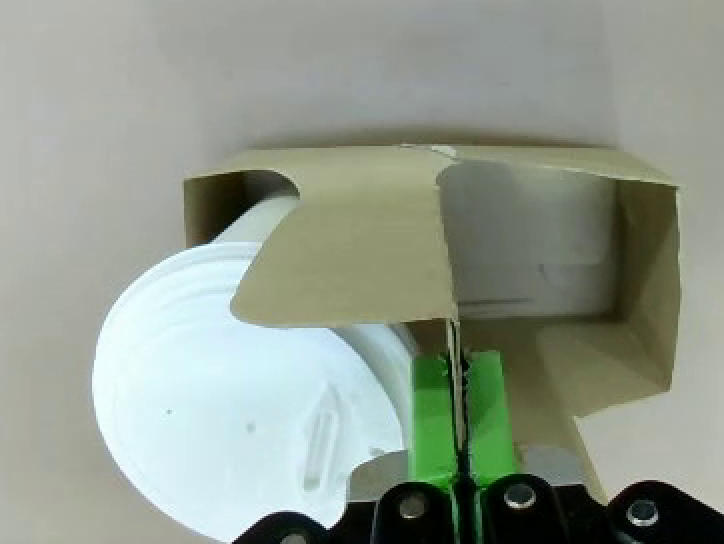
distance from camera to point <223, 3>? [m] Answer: Close to 0.312 m.
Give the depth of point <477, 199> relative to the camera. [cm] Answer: Maybe 32.9 cm.
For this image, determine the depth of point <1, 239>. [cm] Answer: Around 35.0 cm.
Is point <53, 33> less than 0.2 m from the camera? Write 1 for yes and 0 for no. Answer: 0
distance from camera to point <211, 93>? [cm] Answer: I'd say 32.3 cm.
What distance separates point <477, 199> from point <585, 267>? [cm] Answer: Just about 6.2 cm.
